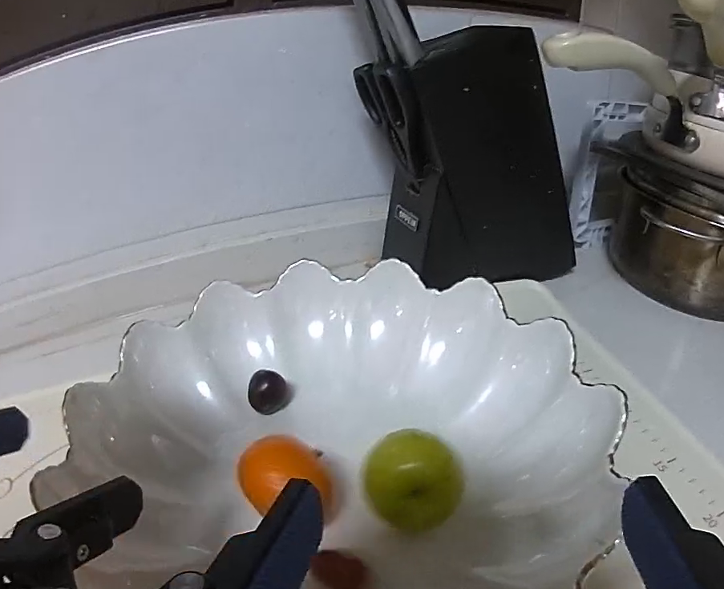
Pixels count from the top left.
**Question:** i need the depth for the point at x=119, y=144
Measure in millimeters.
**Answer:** 389 millimeters

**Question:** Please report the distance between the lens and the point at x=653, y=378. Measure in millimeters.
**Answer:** 320 millimeters

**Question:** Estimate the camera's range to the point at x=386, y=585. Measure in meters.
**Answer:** 0.199 meters

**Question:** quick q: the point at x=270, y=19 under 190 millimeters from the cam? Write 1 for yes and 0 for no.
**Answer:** 0

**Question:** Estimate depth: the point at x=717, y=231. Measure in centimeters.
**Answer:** 33.9 centimeters

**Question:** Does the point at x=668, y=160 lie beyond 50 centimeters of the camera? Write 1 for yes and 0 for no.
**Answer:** 0

